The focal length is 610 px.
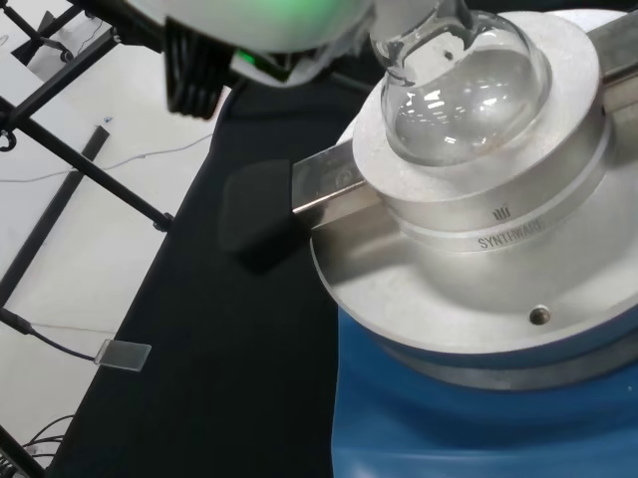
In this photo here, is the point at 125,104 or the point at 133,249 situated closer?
the point at 133,249

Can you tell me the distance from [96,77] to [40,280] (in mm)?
1133

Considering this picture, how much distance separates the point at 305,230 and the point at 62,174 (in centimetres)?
244.4

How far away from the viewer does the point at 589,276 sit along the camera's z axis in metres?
0.17

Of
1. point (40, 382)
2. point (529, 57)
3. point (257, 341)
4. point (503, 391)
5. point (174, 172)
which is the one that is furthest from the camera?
point (174, 172)

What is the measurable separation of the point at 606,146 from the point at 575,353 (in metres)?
0.06

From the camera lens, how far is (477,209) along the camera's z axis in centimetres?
17.6

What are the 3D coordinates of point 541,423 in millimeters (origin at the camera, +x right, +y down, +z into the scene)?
(66, 56, 185)

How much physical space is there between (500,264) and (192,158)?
1.91 meters

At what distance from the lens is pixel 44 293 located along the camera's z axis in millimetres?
2063

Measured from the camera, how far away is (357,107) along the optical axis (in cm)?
42.5

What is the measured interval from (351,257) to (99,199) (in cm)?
218.8

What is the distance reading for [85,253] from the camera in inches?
81.69

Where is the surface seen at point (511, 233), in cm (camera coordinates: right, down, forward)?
(5.6, -0.2, 18.2)

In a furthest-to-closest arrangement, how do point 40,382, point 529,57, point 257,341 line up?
point 40,382 → point 257,341 → point 529,57

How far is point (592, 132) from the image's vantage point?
0.17 metres

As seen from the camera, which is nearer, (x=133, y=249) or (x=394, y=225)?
(x=394, y=225)

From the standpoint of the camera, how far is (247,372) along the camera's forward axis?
13.28 inches

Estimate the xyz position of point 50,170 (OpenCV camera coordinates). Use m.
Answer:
(-1.061, -0.271, 2.401)

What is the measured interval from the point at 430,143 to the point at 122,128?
239.7 cm

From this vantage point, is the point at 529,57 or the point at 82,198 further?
the point at 82,198

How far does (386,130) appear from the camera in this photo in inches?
7.90

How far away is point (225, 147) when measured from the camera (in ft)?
1.58
